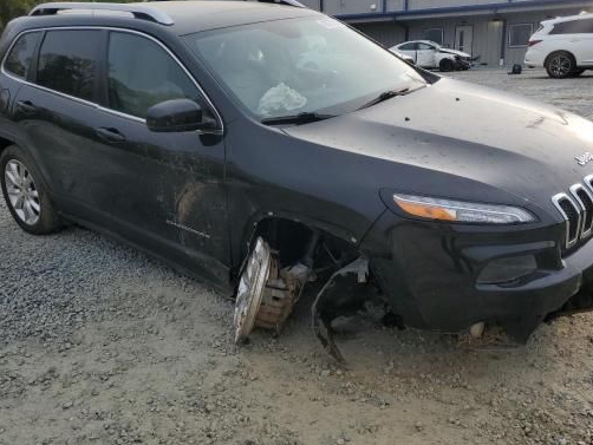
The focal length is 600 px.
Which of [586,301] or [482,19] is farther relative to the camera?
[482,19]

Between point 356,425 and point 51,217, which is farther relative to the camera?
point 51,217

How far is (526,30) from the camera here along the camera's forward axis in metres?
30.9

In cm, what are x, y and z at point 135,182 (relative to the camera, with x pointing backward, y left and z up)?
(-368, 99, 25)

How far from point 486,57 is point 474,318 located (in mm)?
32463

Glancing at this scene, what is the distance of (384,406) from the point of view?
107 inches

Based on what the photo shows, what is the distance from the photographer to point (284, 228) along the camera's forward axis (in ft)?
10.2

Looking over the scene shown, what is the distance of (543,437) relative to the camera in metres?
2.48

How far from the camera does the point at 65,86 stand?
4214 mm

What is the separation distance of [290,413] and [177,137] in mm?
1592

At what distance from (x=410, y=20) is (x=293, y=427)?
35189mm

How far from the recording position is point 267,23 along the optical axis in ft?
12.5

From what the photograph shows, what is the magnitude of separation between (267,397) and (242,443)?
12.4 inches

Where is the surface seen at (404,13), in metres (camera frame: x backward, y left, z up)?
(-34.21, -6.21, 12.01)

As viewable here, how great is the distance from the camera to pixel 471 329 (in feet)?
9.09

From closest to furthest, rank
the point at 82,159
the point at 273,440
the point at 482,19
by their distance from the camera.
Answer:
the point at 273,440, the point at 82,159, the point at 482,19

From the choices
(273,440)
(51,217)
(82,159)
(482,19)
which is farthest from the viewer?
(482,19)

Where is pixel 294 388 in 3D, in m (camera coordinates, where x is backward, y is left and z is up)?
(-2.89, 0.01, -0.79)

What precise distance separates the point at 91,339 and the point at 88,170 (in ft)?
3.99

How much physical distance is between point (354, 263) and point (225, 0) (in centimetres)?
248

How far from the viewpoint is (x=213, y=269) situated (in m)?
3.38

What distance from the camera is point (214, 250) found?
10.9 ft

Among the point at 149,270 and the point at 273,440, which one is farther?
the point at 149,270
